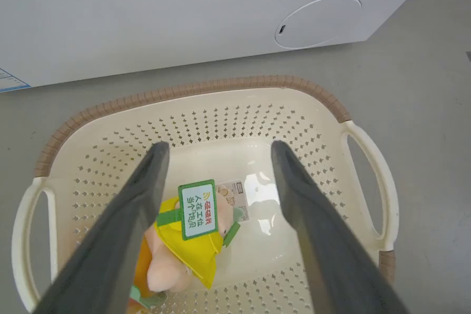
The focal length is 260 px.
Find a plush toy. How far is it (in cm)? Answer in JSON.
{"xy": [184, 261], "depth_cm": 24.6}
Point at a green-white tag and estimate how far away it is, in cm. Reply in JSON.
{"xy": [196, 192], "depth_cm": 24.3}
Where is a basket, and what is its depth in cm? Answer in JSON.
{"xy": [219, 118], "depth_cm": 30.5}
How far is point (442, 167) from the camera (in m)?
0.397
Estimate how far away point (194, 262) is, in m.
0.251
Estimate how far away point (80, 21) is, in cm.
27.0
